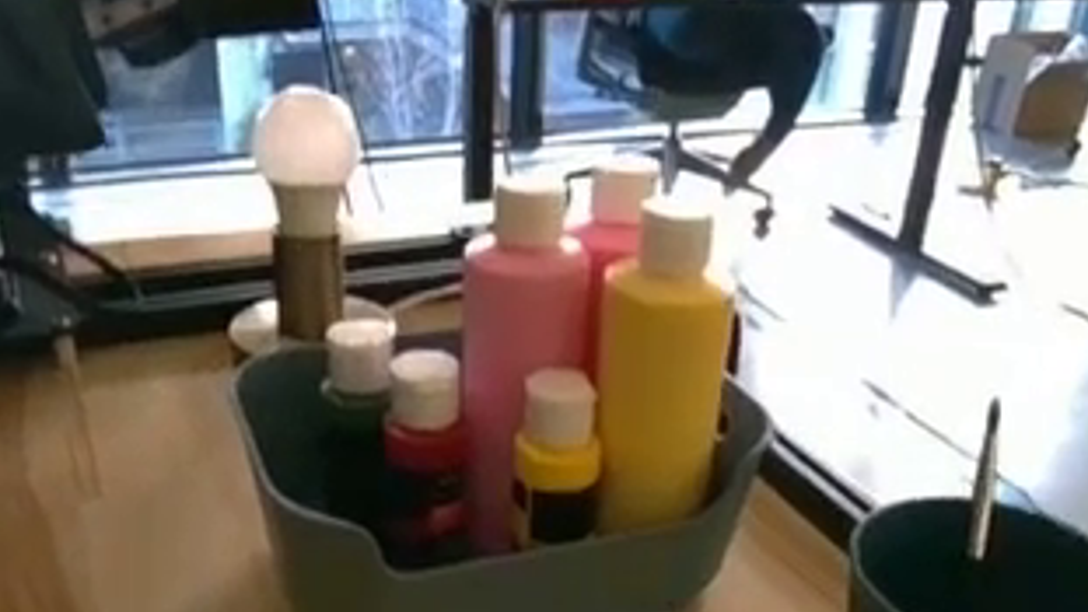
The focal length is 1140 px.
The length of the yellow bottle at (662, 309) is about 12.8cm.
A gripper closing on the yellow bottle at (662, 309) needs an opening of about 4.8cm.
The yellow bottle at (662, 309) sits 41.3cm from the camera.
